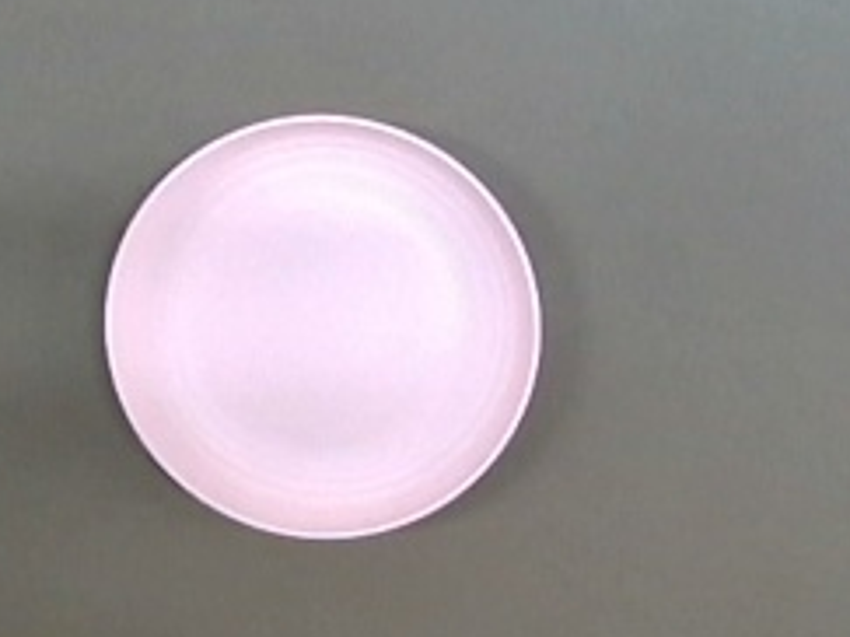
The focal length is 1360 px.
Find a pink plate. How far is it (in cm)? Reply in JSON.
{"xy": [323, 323], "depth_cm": 63.4}
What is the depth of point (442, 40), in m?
0.621
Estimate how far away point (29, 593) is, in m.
0.660
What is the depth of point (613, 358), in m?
0.650
